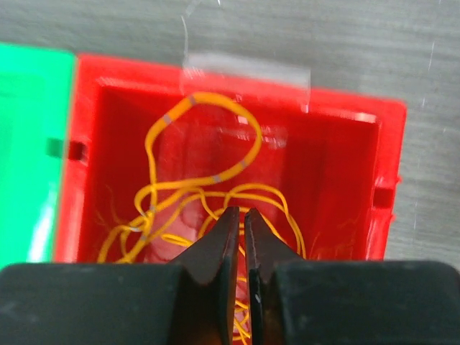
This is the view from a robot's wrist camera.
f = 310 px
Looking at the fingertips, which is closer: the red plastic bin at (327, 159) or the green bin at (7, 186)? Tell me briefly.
Should be the red plastic bin.
